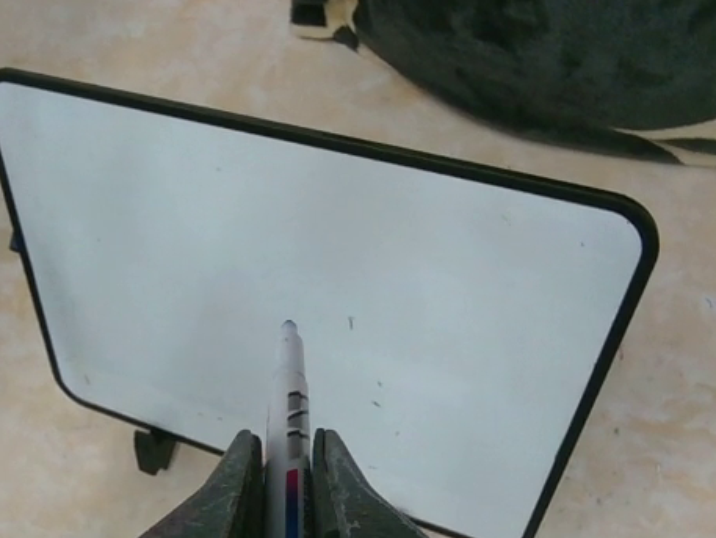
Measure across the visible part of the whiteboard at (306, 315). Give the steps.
Physical size: about 29.3 cm
Edges: (24, 253), (599, 381)
Size in pixels = sqrt((599 - 24)^2 + (381 - 253)^2) = 589 px
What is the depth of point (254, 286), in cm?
31.6
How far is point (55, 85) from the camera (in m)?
0.291
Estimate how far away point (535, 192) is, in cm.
23.8
